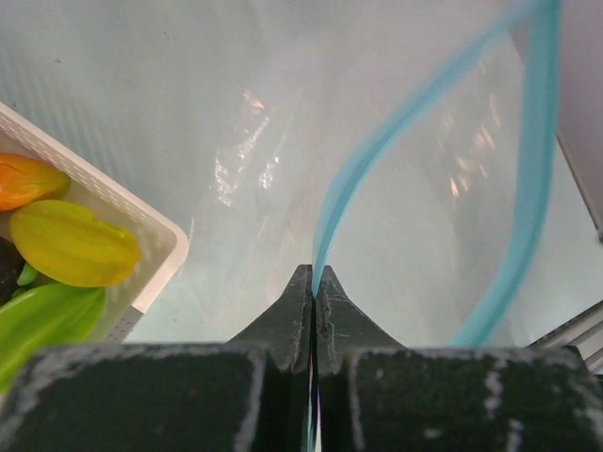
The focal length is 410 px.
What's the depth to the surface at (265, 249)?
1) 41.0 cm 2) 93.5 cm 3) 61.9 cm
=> 1)
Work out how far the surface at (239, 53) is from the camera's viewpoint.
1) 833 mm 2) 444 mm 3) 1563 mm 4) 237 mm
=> 2)
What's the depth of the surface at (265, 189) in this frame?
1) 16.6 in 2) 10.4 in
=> 1)
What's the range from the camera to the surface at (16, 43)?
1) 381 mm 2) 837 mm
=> 1)
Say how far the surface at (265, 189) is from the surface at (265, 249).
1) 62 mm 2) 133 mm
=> 1)
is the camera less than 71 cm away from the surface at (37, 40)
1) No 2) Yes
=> 2)
